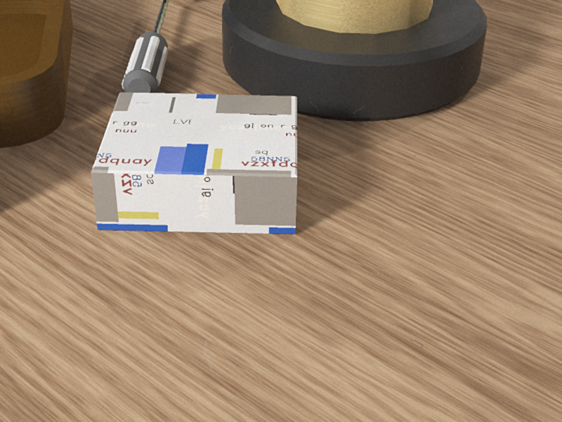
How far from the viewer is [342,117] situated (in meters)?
0.438

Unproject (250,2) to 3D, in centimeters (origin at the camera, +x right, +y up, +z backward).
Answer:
(-1.6, 10.9, -47.6)

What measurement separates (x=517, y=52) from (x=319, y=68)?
0.148 metres

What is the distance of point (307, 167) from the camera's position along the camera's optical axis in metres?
0.405

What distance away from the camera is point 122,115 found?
0.383 meters

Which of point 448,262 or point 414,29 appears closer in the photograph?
point 448,262

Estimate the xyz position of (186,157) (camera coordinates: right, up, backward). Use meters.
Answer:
(-0.037, 0.021, -0.355)

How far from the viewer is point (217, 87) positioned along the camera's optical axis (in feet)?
1.543

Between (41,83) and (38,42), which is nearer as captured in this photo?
(41,83)

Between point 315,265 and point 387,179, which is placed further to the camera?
point 387,179

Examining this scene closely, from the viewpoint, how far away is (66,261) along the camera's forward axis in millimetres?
344

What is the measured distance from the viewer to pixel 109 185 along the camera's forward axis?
349 mm

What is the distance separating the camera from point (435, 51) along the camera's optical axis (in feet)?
1.415

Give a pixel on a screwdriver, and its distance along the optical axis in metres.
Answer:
(147,59), 0.454 metres

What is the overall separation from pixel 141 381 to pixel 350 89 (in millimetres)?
193

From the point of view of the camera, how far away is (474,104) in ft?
1.509

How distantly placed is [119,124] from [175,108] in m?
0.027

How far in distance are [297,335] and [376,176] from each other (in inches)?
4.41
